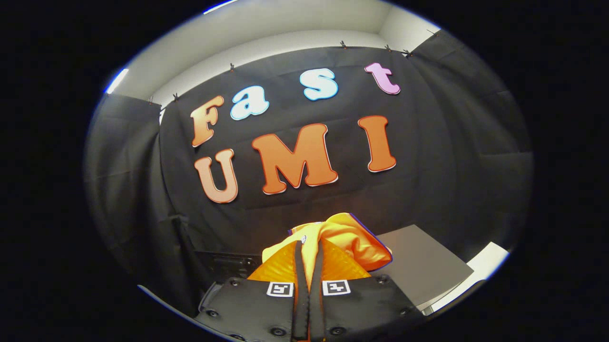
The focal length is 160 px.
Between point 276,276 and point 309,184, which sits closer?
point 276,276

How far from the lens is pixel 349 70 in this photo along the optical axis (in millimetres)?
823

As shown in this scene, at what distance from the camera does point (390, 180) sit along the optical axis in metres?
0.830

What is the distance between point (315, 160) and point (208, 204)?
0.791 meters

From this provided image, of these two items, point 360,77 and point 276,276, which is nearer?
point 276,276

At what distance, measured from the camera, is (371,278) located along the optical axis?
0.068m

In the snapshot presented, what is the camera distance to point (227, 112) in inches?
34.93

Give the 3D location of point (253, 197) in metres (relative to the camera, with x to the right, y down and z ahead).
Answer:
(-0.316, 0.135, 0.864)

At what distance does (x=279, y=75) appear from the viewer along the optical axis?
2.819 feet

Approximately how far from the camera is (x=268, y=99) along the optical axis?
863 mm

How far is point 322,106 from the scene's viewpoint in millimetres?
834

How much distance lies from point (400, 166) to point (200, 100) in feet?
5.253

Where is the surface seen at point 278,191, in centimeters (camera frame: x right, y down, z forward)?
(-16.4, 9.2, 85.1)

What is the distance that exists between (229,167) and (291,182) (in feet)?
1.327

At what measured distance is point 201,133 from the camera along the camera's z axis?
90.6 centimetres

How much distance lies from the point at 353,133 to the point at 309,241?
2.714ft

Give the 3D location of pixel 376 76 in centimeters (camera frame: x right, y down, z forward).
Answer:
(48.7, -83.2, 80.9)

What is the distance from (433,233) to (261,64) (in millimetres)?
2022

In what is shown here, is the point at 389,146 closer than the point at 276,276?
No

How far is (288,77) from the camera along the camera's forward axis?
2.802ft

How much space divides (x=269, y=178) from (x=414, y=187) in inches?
35.22
